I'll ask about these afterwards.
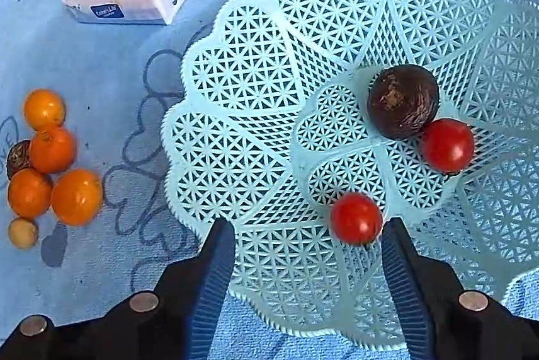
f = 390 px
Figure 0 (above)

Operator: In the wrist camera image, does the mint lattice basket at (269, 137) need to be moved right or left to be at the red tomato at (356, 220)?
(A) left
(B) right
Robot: B
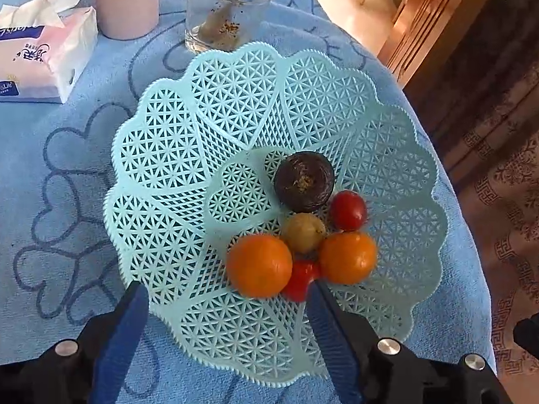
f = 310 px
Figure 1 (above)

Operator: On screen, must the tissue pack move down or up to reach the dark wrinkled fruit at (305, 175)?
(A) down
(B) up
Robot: A
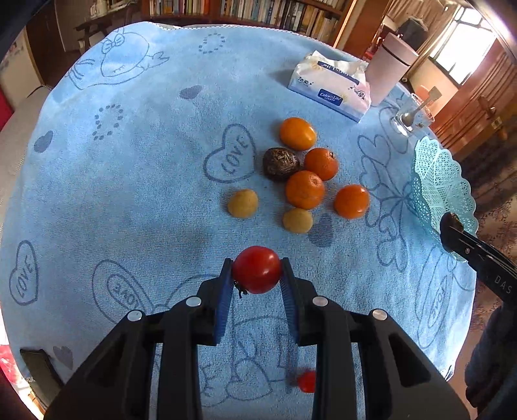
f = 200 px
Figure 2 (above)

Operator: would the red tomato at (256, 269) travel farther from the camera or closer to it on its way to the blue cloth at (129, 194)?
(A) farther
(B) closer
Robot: A
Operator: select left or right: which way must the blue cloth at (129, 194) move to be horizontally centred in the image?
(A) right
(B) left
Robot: A
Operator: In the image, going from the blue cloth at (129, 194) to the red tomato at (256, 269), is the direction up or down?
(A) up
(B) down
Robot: B
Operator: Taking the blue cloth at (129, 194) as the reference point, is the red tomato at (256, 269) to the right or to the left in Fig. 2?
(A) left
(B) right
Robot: B
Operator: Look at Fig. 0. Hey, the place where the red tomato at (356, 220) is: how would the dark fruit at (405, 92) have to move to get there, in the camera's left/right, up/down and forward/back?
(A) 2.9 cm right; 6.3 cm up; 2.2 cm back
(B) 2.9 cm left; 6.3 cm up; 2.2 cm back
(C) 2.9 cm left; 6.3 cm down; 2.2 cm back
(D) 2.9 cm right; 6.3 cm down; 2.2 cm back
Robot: C
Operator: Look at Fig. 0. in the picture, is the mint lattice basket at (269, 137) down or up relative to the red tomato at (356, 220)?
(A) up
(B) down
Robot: A
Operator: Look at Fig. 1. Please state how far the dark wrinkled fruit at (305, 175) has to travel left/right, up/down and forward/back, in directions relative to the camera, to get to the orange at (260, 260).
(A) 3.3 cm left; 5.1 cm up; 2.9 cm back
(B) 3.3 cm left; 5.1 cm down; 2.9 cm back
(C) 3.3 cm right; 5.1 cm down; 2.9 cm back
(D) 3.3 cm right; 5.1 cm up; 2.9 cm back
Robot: B
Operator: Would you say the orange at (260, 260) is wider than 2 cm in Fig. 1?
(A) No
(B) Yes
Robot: B
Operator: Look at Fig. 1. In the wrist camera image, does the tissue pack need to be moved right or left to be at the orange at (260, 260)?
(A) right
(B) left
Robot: A
